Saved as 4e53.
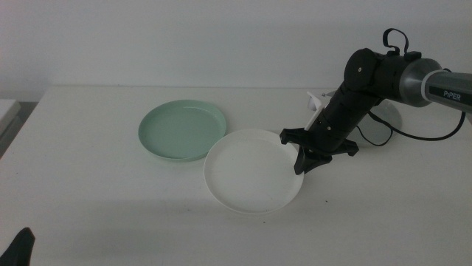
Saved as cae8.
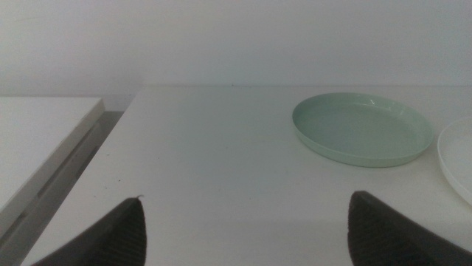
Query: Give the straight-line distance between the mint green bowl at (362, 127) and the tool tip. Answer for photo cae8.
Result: Approx. 406 mm.
